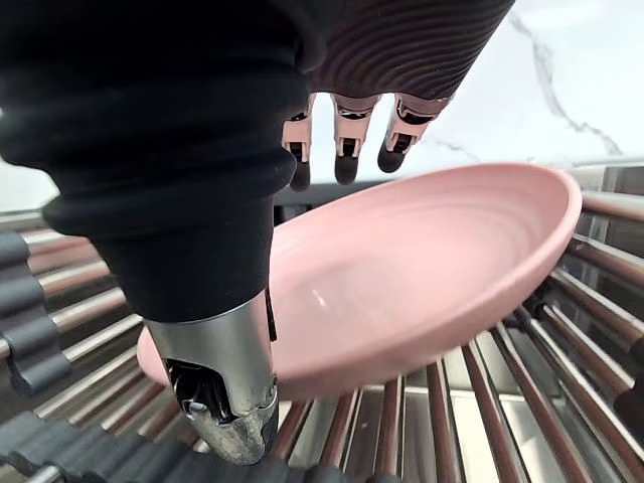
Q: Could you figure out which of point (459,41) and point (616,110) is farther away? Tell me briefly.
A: I'd go with point (616,110).
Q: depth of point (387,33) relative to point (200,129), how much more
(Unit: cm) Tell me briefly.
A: The gap is 2.1 centimetres.
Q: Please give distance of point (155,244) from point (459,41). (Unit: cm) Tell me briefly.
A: roughly 7.4 centimetres
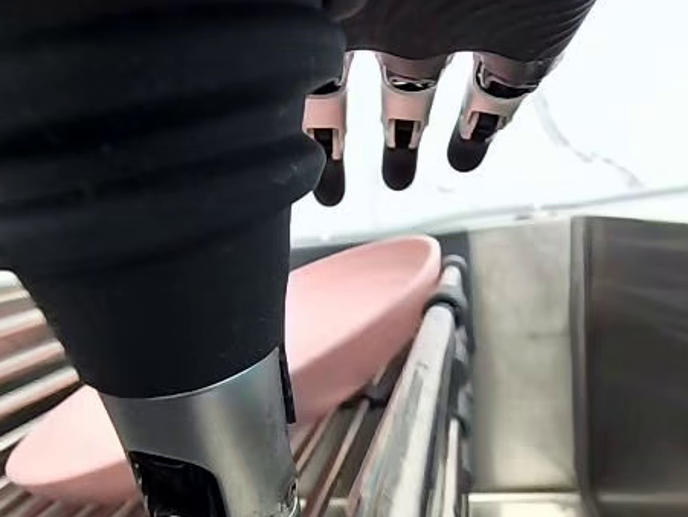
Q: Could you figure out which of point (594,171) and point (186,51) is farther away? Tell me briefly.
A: I'd go with point (594,171).
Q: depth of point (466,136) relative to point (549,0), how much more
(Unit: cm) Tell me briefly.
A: The gap is 9.2 centimetres.
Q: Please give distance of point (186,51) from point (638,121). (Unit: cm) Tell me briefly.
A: roughly 44.9 centimetres
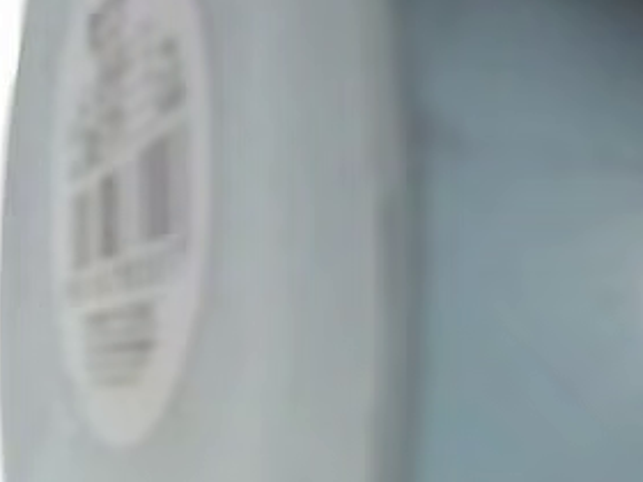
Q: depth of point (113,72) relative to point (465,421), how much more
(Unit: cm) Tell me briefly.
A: The gap is 2.6 centimetres.
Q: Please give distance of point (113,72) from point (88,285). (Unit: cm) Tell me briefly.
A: roughly 2.3 centimetres
